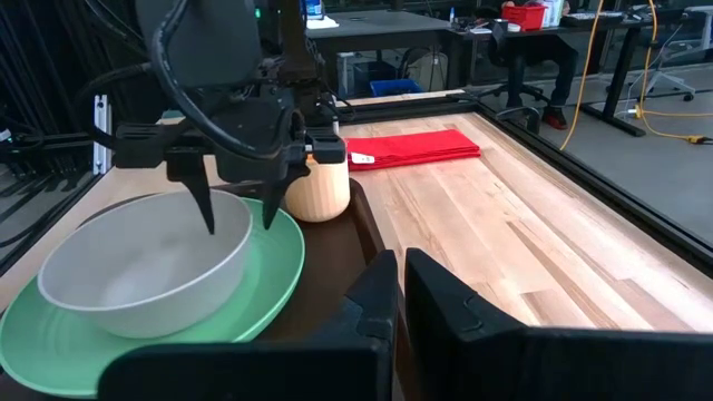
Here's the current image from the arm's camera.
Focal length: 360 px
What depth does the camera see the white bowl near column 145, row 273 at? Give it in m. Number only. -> 0.368
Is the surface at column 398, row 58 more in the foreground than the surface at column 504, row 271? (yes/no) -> No.
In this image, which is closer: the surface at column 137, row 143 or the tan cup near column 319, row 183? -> surface at column 137, row 143
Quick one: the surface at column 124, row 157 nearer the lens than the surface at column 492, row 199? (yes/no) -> Yes.
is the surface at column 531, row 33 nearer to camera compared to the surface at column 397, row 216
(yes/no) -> No.
